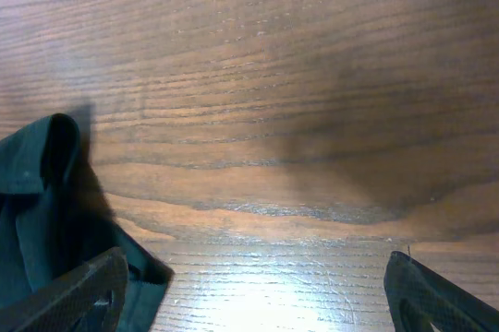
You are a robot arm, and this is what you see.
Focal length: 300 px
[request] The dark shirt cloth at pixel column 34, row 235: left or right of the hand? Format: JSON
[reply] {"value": "left"}
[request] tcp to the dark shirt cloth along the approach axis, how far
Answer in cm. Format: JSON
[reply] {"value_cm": 7.5}
